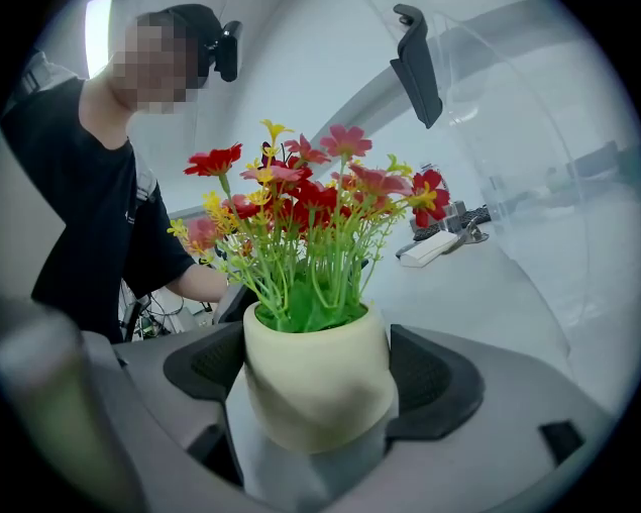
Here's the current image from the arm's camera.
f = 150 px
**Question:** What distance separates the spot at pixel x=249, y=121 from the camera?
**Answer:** 43.2 inches

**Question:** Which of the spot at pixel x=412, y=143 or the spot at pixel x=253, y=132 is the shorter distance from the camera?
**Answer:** The spot at pixel x=412, y=143

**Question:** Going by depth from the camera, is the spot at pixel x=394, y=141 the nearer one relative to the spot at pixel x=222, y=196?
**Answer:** Yep

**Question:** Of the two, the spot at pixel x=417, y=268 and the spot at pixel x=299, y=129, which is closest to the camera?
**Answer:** The spot at pixel x=417, y=268

